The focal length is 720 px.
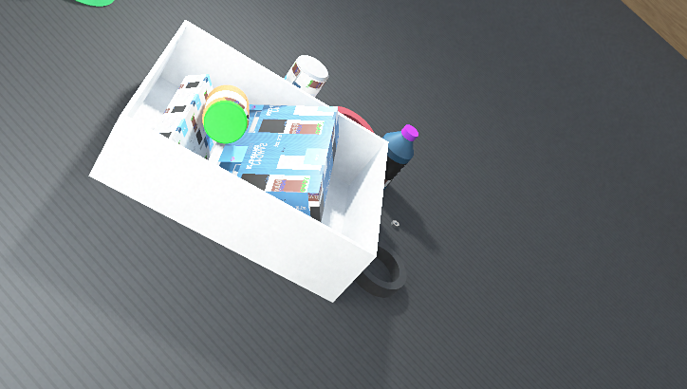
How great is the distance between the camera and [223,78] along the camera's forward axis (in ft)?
3.992

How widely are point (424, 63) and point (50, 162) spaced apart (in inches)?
45.24

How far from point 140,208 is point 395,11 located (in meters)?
1.224

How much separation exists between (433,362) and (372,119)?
59.9cm

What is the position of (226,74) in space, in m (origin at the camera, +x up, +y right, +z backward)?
(0.203, -0.198, -1.212)

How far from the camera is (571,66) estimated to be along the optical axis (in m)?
2.624

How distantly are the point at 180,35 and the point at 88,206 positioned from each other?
339 mm

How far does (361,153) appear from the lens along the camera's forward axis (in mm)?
1280

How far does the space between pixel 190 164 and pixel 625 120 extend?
6.629 feet

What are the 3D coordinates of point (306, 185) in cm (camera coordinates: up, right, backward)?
(1.3, -5.3, -103.1)

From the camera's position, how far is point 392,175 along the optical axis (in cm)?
134.0

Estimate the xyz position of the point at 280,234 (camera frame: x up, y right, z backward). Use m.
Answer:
(-0.058, -0.090, -1.025)

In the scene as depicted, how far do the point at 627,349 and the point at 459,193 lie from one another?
0.478 m

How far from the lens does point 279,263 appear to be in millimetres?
1060

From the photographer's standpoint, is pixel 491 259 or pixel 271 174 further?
pixel 491 259

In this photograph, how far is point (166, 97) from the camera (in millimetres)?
1200

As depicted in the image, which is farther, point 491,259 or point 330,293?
point 491,259

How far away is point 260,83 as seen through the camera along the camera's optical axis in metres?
1.216

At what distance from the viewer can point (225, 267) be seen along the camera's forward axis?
102.5cm

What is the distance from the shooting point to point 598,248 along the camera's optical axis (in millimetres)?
1740
